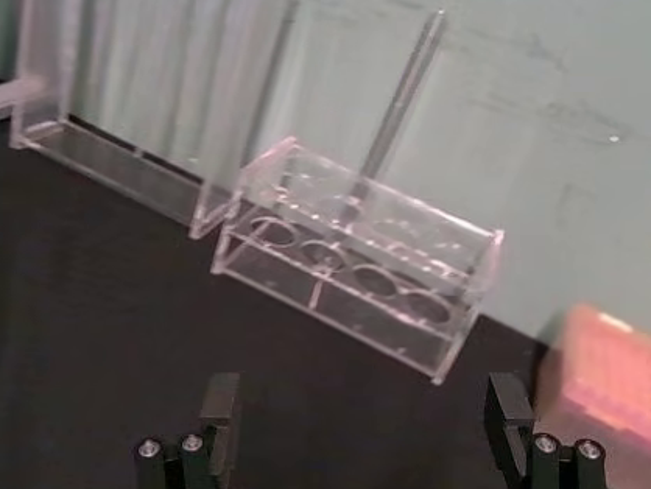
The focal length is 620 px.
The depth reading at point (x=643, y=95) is 344 millimetres.
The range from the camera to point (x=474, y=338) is 414 millimetres.
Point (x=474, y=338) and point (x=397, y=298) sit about 58 millimetres from each other.
